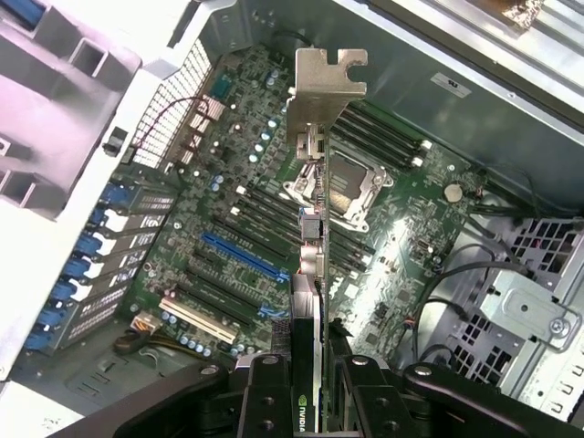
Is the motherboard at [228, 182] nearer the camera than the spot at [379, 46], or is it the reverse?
spot at [379, 46]

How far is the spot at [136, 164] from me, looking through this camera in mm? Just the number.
293

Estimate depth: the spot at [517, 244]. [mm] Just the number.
390

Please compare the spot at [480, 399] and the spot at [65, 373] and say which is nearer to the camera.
spot at [480, 399]

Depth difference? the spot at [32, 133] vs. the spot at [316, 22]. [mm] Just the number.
109

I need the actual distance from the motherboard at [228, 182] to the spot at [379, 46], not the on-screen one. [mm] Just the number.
196

